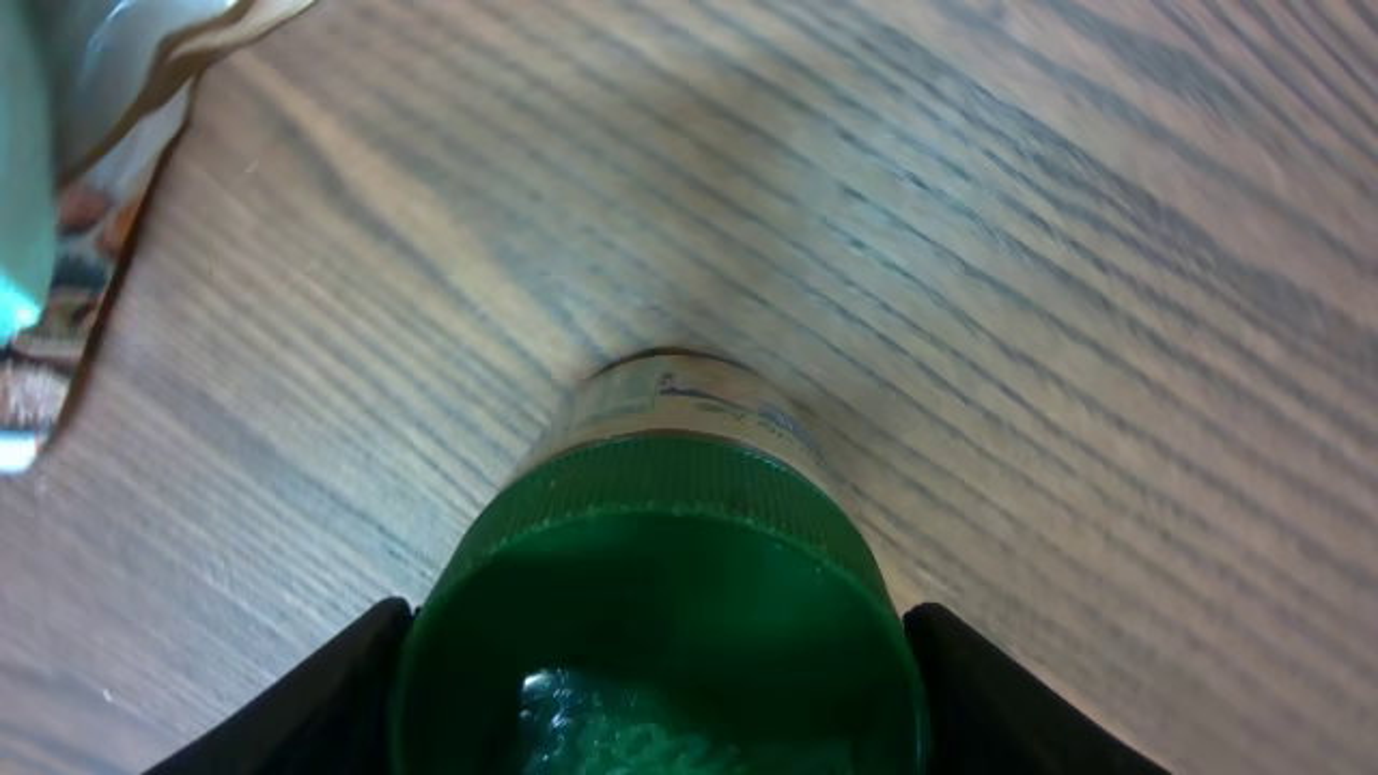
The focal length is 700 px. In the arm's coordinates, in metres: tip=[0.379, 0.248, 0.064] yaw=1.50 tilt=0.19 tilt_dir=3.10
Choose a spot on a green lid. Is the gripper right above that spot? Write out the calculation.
Green lid: pixel (662, 567)
Where the gripper would land: (681, 640)
Gap right in the image ≈ -0.001 m
Gap up in the image ≈ 0.018 m
Image right, in the arm's axes = (cos(yaw), sin(yaw)) = (cos(1.50), sin(1.50)) = (0.071, 0.997)
Image up, in the arm's axes = (-sin(yaw), cos(yaw)) = (-0.997, 0.071)
Move = gap right × image right + gap up × image up = -0.001 × (0.071, 0.997) + 0.018 × (-0.997, 0.071) = (-0.018, 0.000) m
Goal = tip + move = (0.379, 0.248) + (-0.018, 0.000) = (0.361, 0.248) m
Distance to move = √((-0.018)² + 0.000²) = 0.018 m
Lined up (within 0.02 m)? 0.018 < 0.02, so yes
